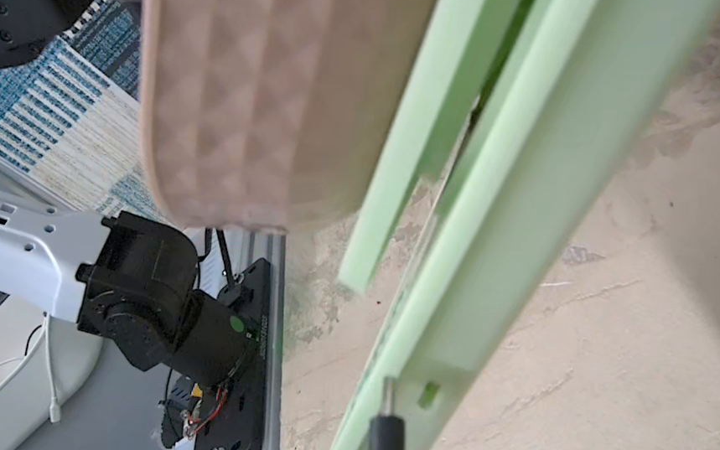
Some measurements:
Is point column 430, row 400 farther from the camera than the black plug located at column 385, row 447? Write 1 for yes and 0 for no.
1
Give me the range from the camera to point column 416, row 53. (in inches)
Maybe 3.4 inches.
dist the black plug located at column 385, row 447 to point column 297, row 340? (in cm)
Estimated: 39.5 centimeters.
